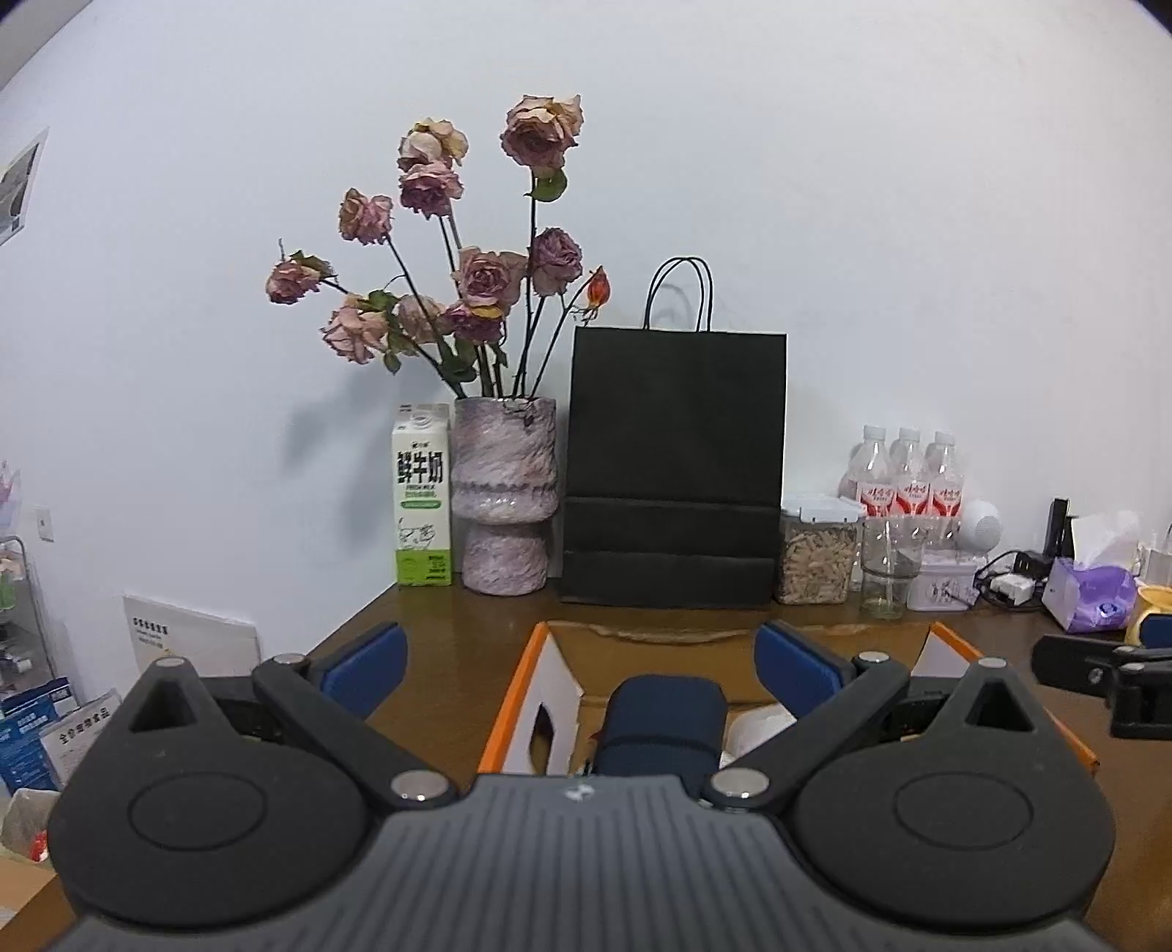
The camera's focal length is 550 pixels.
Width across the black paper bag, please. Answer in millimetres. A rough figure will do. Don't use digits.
Two hundred forty-nine millimetres.

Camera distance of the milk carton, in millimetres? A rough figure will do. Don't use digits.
Six hundred sixty-six millimetres.

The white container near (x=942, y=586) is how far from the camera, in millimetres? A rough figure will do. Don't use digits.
Five hundred eighty-five millimetres.

